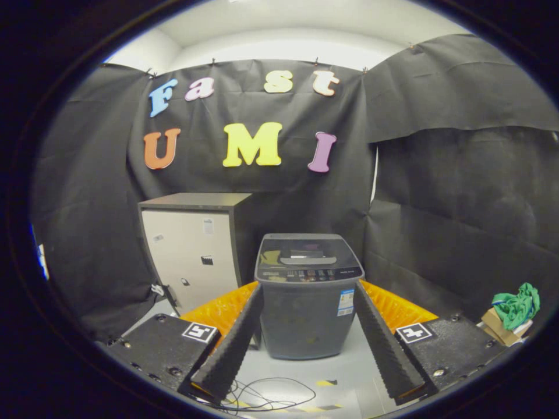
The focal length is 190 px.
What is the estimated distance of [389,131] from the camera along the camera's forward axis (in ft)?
2.94

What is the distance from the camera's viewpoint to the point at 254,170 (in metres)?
1.06

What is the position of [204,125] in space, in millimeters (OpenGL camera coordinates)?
(-495, 589, -987)

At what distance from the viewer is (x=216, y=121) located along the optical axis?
0.98m

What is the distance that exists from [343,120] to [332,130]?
11.2 cm

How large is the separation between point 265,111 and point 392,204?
983mm

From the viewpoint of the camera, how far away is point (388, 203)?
98.1 cm

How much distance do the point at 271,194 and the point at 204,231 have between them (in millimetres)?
666

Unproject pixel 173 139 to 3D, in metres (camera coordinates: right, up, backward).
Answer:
(-0.724, 0.512, -1.001)

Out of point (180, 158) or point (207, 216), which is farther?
point (180, 158)

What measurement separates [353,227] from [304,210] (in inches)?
13.59

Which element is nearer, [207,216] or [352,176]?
[207,216]

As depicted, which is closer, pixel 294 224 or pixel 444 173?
pixel 444 173

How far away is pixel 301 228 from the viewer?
3.754 feet

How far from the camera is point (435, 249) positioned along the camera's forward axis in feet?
2.03

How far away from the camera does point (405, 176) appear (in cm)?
82.6

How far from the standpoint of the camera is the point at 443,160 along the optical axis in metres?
0.56
